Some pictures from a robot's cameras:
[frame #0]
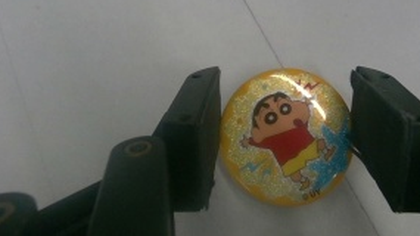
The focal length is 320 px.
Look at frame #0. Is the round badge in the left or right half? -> Right.
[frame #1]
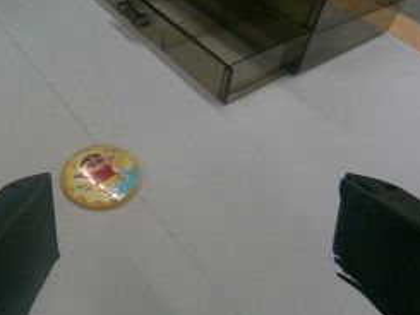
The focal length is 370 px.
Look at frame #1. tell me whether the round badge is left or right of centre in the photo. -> Left.
